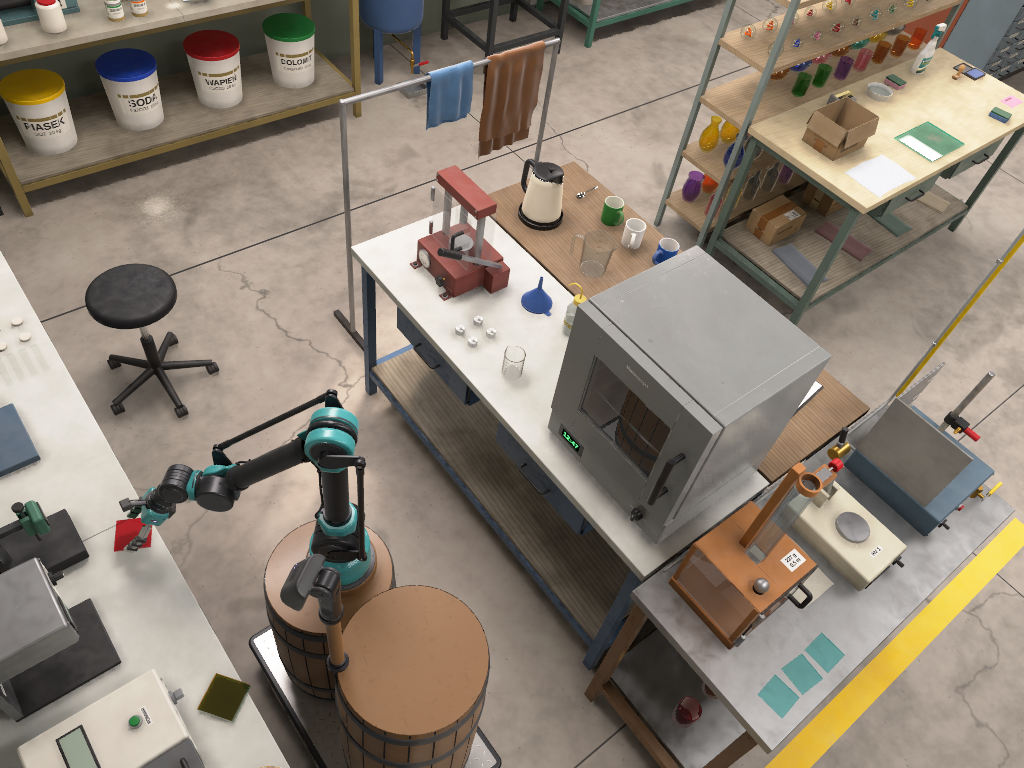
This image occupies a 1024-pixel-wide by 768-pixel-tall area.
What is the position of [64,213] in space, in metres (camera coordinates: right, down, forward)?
(-2.301, -0.877, 4.121)

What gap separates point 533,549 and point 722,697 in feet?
3.47

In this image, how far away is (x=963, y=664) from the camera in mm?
3152

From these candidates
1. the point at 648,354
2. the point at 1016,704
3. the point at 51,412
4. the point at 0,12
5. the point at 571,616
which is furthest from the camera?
the point at 0,12

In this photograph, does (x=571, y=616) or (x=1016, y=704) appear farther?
(x=1016, y=704)

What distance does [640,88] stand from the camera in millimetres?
5583

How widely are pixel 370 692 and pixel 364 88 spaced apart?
14.067 feet

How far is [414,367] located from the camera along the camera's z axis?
3504 mm

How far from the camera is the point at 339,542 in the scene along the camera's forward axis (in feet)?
6.80

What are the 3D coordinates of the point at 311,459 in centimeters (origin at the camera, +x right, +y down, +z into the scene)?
(-45.1, 17.0, 180.3)

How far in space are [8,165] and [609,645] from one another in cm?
353.4

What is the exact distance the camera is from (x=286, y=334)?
3.79m

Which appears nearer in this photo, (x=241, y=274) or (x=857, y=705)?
(x=857, y=705)

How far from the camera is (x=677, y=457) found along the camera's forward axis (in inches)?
78.50

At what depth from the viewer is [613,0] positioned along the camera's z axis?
5.94 metres

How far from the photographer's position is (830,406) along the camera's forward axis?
9.064 ft

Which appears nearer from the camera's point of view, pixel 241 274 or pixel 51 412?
pixel 51 412

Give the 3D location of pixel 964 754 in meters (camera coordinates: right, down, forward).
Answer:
(1.654, 1.354, 2.929)

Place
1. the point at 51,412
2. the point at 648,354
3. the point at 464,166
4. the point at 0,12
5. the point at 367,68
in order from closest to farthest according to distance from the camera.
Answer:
the point at 648,354
the point at 51,412
the point at 0,12
the point at 464,166
the point at 367,68

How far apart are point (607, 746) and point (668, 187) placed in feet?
9.55

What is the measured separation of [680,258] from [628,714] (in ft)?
5.02

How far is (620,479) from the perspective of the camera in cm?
229.6

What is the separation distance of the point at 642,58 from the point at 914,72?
6.750 ft
